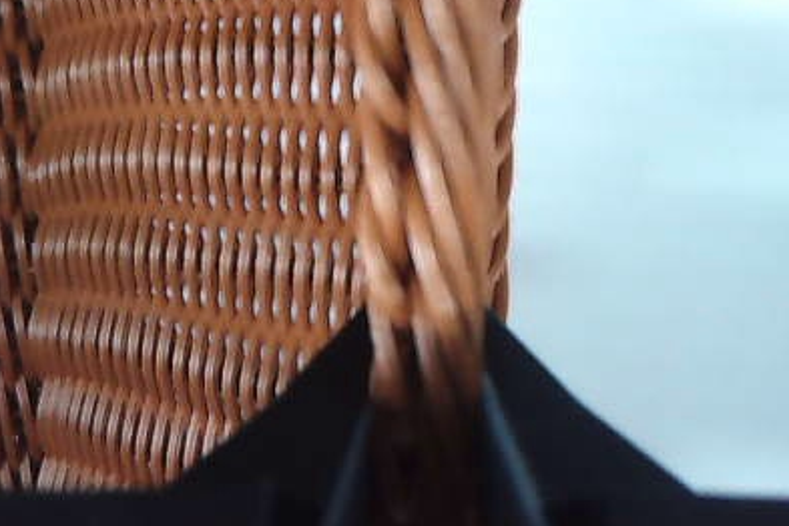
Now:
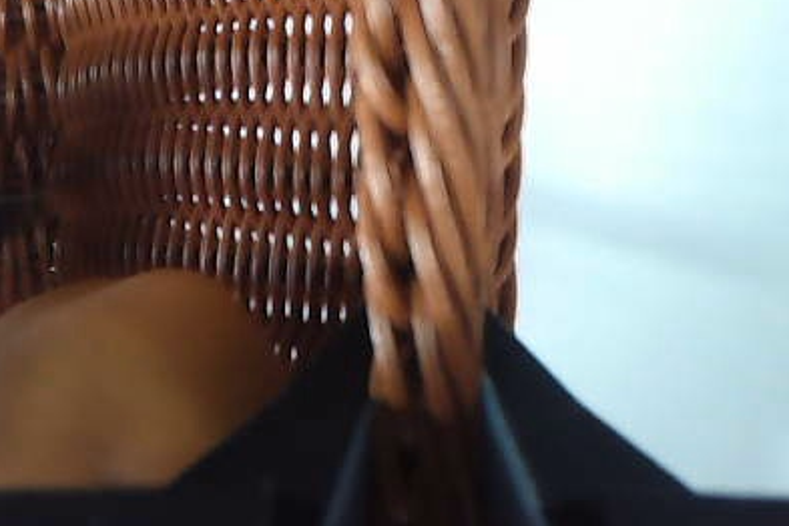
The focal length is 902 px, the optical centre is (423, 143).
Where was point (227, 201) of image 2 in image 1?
moved
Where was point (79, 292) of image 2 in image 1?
moved
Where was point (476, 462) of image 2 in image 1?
on the gripper
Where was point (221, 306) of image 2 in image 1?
moved
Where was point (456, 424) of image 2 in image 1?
on the gripper
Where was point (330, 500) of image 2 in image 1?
on the gripper
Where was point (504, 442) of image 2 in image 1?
on the gripper
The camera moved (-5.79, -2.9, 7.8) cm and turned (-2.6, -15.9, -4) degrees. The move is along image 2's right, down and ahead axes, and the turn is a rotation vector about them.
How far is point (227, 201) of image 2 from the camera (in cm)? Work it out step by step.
In image 1: it moved, so can't triangulate
Depth ≈ 19.9 cm
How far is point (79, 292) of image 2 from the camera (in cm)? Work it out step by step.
In image 1: it moved, so can't triangulate
Depth ≈ 17.5 cm
